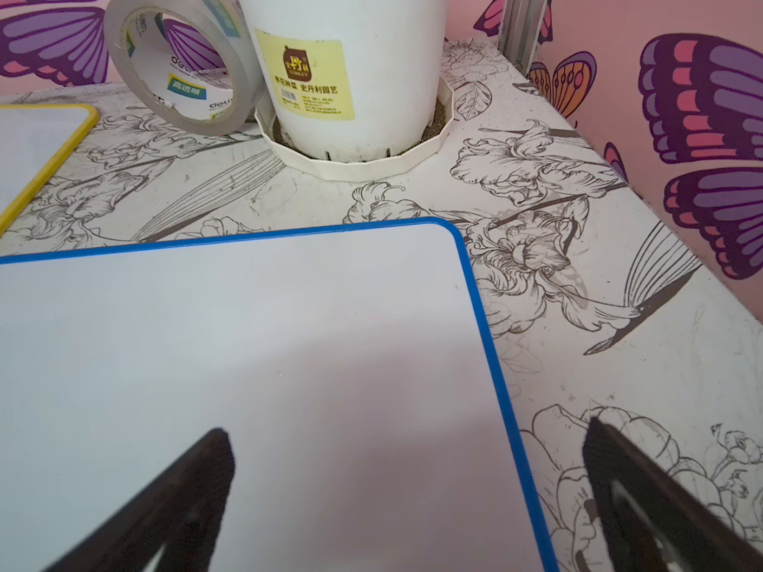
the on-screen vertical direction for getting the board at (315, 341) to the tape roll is up
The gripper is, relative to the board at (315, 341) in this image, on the right.
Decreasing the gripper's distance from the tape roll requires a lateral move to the left.
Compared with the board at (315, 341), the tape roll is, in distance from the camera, farther.
